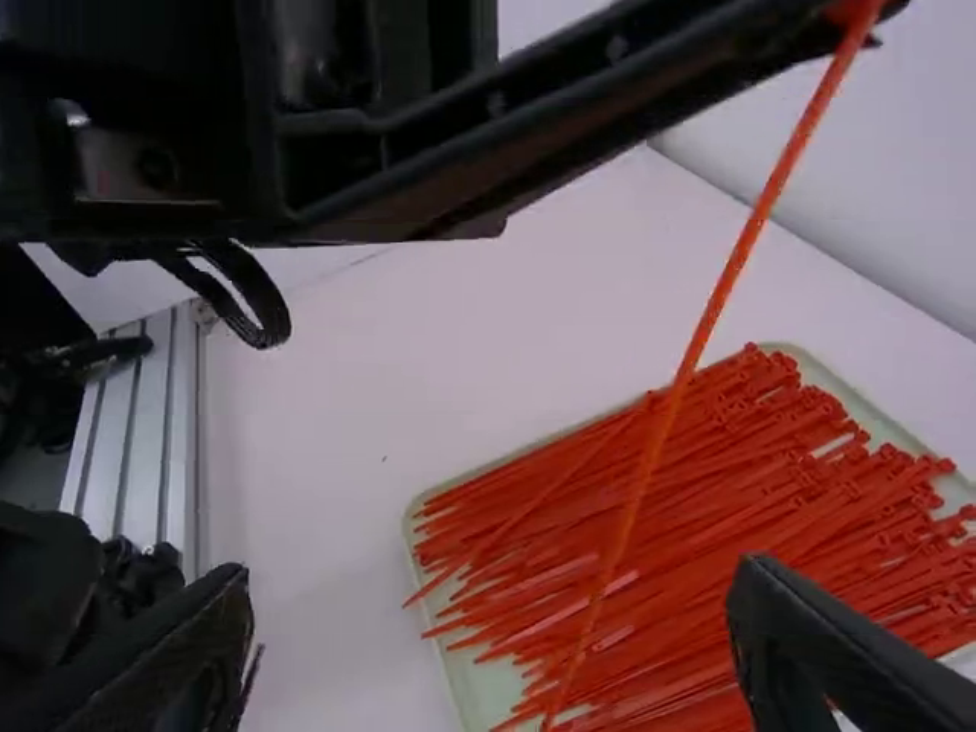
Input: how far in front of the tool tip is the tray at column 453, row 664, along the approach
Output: Moving straight along its axis, the tool tip reaches the level of the tray at column 453, row 664 after 20.4 cm.
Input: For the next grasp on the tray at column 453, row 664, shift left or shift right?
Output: To bring the tool in line with the tray at column 453, row 664, nudge it left.
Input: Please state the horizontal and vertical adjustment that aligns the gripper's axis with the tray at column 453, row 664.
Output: To center the tray at column 453, row 664 on the tool axis, the gripper moves 2.6 cm left and 27.8 cm down.
